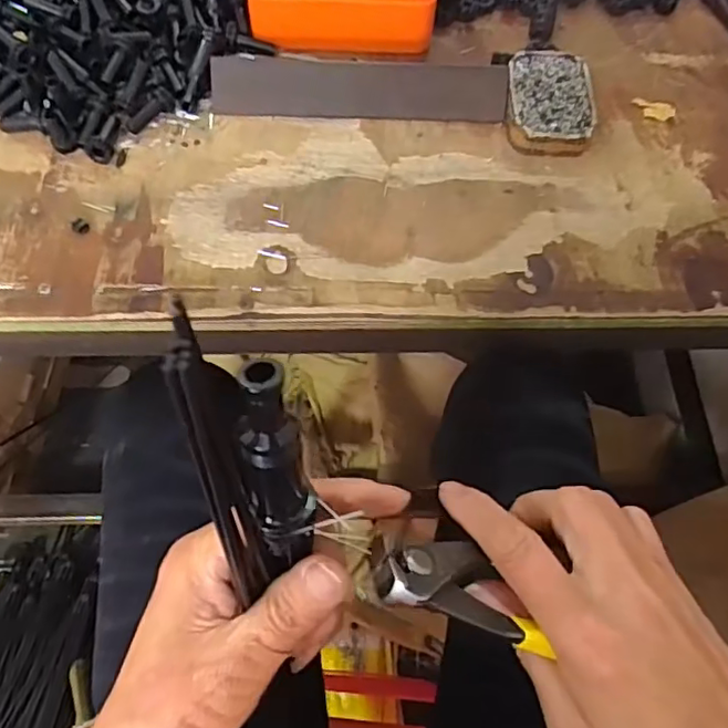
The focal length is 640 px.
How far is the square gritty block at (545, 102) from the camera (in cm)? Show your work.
Edges: (550, 50), (550, 153)
Physical size ~ 7.7 cm
Size in pixels = 153 - 50 = 103 px
Depth = focal length * physical size / size in pixels = 640 * 7.7 / 103 = 47.8 cm
